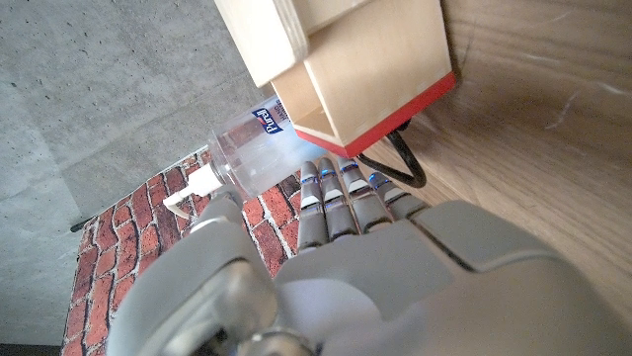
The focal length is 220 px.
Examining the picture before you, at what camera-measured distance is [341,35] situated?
10.7 centimetres

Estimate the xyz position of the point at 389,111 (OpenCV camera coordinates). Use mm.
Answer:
(48, -40, 133)

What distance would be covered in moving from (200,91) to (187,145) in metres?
0.211

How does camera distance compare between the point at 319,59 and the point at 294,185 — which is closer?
the point at 319,59

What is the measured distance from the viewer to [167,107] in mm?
765

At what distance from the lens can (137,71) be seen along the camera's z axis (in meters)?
0.671

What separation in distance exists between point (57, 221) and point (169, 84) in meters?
0.632

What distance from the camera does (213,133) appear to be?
264 millimetres

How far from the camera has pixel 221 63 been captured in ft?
2.519

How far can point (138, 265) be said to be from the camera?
67.1 cm

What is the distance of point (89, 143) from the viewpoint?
717 mm

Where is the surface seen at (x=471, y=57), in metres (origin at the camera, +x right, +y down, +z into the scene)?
(0.100, -0.072, 0.136)

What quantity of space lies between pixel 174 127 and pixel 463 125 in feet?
2.984

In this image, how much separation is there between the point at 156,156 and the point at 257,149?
798mm

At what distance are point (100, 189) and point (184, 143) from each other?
0.329 metres

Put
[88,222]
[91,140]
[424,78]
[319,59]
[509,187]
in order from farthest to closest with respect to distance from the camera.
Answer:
1. [88,222]
2. [91,140]
3. [509,187]
4. [424,78]
5. [319,59]

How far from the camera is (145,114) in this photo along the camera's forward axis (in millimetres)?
745

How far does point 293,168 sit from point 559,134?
0.735 ft

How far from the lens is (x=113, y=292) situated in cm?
63.1

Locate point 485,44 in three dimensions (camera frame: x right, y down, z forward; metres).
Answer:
(0.100, -0.074, 0.126)

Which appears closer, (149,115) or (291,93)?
(291,93)

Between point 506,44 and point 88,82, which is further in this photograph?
point 88,82

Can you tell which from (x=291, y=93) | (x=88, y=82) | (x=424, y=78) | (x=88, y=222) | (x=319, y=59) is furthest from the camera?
(x=88, y=222)
